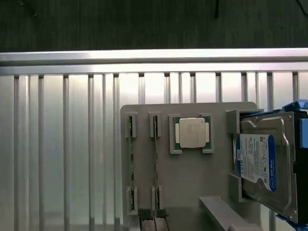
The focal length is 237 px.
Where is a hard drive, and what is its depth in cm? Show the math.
Position in the image: (264, 164)
Opposite edges: (275, 112), (278, 214)
Span in pixels = √((278 - 275)² + (214 - 112)²) = 102 px
Real span ≈ 10.2 cm
Distance from the camera = focal length · real span / span in pixels = 237 · 10.2 / 102 = 23.7 cm
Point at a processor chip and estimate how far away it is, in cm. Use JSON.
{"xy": [192, 131], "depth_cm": 34.5}
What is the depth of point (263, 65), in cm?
36.7
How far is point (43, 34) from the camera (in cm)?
123.5
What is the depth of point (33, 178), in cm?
36.8
